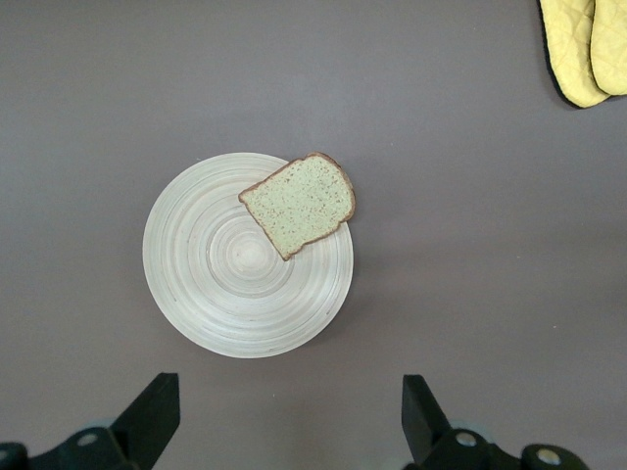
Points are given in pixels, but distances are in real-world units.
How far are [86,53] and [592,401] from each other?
0.935 meters

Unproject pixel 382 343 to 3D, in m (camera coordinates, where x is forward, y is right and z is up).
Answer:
(0.597, 0.104, -0.163)

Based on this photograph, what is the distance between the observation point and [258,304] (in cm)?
57.6

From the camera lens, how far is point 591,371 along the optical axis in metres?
0.600

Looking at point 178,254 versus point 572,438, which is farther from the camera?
point 572,438

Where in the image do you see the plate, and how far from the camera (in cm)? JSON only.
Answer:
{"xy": [219, 284], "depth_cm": 57.4}

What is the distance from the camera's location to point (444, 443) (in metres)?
0.104

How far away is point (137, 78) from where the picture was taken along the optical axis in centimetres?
53.4

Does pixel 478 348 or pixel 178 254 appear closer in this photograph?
pixel 178 254

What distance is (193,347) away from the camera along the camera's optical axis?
0.602 meters

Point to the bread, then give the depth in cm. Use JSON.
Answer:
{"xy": [299, 203], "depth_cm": 51.2}

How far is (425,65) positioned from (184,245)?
43.0 cm

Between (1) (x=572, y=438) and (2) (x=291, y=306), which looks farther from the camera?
(1) (x=572, y=438)

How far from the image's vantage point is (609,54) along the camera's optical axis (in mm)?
489

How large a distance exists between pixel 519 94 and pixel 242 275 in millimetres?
478

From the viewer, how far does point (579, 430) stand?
61.8cm

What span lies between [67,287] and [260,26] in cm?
48.5

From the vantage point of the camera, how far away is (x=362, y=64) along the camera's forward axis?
53.0 cm

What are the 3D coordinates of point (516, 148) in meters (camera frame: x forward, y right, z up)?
(0.545, 0.289, 0.132)
